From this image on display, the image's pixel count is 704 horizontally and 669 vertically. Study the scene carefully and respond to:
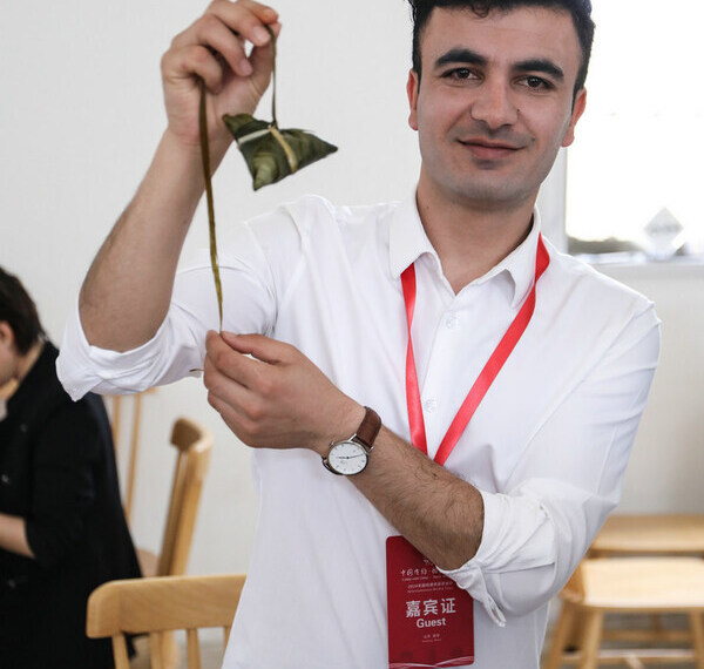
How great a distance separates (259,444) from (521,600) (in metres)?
0.39

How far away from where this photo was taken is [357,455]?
42.5 inches

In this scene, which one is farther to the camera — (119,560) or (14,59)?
(14,59)

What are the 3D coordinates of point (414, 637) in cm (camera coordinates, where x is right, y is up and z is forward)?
(8, -38, 125)

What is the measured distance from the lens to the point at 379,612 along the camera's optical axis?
1257 millimetres

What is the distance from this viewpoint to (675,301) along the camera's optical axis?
11.1ft

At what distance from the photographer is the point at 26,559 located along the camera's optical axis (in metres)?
2.10

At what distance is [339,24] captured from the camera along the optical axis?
3295 mm

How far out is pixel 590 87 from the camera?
3428mm

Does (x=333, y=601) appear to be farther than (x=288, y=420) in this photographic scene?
Yes

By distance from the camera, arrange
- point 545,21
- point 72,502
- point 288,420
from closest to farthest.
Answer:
point 288,420
point 545,21
point 72,502

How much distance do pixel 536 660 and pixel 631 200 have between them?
7.92 feet

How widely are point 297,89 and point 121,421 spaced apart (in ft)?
4.19

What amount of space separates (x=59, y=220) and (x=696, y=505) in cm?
240

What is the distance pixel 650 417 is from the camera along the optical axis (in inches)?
134

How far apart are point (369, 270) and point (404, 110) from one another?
2.09 m

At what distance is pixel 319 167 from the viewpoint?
11.0ft

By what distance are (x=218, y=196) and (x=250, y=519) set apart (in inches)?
44.1

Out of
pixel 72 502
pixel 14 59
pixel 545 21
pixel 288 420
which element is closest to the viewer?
pixel 288 420

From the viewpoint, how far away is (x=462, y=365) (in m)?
1.30

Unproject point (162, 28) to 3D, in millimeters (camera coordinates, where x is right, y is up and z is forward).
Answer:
(-628, 1013, 3287)

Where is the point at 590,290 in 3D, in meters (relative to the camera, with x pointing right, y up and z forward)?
(0.33, 0.06, 1.35)

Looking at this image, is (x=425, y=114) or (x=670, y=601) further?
(x=670, y=601)
